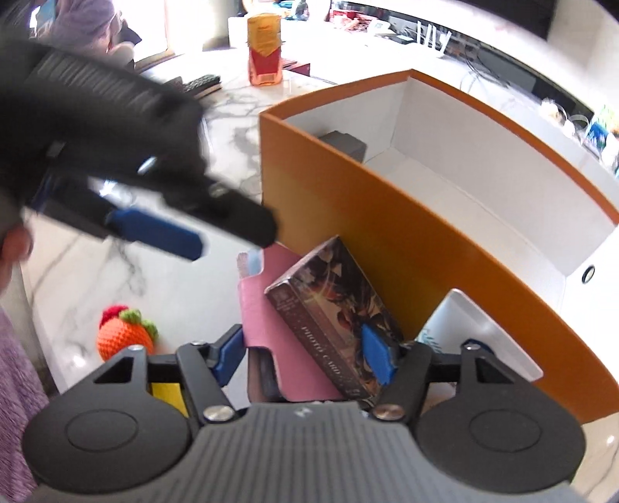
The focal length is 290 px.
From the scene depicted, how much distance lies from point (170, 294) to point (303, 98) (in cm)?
19.2

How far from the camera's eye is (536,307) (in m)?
0.101

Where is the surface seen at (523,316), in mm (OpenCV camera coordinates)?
(105, 27, 110)

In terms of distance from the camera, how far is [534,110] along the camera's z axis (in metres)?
0.963

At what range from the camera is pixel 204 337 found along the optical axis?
20.6 centimetres

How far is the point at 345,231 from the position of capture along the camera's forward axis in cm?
18.3

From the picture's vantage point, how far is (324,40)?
4.918ft

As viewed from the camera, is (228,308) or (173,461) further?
(228,308)

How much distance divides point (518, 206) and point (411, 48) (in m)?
1.492

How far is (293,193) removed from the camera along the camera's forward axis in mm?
205

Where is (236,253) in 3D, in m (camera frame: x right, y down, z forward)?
(-0.062, -0.007, 0.250)

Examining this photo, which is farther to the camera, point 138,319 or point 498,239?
point 498,239

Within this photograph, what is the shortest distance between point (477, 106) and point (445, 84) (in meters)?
0.043

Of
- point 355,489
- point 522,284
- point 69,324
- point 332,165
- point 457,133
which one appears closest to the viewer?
point 355,489

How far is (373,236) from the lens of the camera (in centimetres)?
16.5

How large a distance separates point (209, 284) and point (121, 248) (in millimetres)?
110

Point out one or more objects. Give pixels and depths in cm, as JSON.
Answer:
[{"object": "small dark grey block", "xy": [344, 143], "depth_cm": 22.2}, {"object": "red-and-yellow carton", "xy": [265, 50], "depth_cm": 40.5}]

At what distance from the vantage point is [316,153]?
16.1cm
